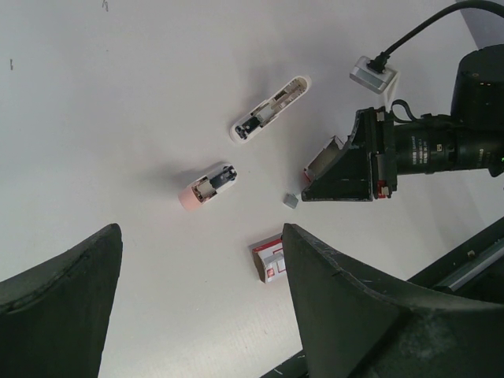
left or right of the jaws: the staples Answer: Right
Which side would I find the small box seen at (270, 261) on relative to my fingers, left or right? Answer: Right
fingertips to the staples, forward component along the gripper's axis only? A rough figure will do. Write numbers in words. Answer: Eighteen centimetres
How deep is the small box relative to the fingertips, in the gripper's pointing direction? A rough figure will do. Write numbers in words. Answer: Ten centimetres
